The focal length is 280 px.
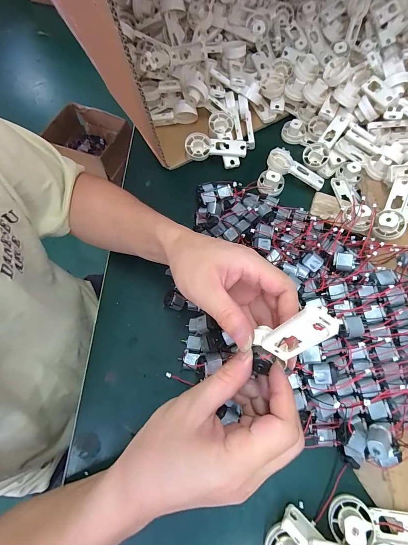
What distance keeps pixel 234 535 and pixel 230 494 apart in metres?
0.164

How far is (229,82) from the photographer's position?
42.1 cm

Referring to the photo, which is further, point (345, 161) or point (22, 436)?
point (345, 161)

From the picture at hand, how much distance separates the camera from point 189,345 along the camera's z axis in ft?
1.096

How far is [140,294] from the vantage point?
379 millimetres

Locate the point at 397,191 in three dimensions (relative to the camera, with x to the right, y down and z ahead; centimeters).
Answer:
(27.1, -11.4, 35.7)

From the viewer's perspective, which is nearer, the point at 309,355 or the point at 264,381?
the point at 264,381

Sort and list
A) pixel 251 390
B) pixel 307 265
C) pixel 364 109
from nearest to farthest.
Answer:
pixel 251 390
pixel 307 265
pixel 364 109

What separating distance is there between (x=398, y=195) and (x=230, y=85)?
0.304m

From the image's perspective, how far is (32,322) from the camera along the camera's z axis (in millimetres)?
318

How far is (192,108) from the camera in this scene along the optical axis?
0.429 m

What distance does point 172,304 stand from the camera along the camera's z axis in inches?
13.64

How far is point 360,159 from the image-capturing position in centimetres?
40.1

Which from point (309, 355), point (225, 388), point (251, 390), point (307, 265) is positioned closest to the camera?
point (225, 388)

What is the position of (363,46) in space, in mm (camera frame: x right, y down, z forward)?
(289, -406, 450)

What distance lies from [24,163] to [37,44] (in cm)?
221.3

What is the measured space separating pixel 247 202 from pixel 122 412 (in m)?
0.293

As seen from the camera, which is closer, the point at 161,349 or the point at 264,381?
the point at 264,381

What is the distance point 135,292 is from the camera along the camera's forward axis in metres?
0.380

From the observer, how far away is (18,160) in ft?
0.990

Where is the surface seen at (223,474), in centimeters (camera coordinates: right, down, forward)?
(1.3, 11.6, 17.1)

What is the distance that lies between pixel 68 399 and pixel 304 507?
0.297m

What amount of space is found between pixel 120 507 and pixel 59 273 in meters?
0.308
